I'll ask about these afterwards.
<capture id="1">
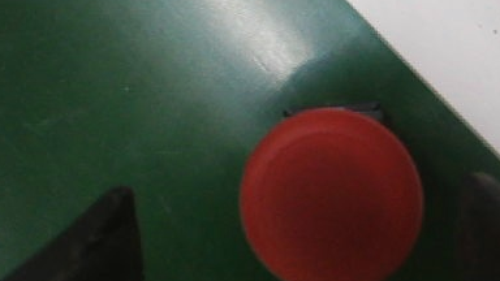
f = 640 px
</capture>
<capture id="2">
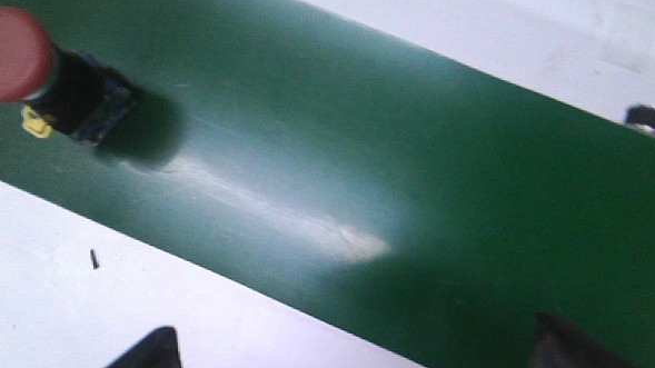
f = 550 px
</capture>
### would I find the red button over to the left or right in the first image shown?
Right

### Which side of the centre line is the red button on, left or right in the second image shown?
Left

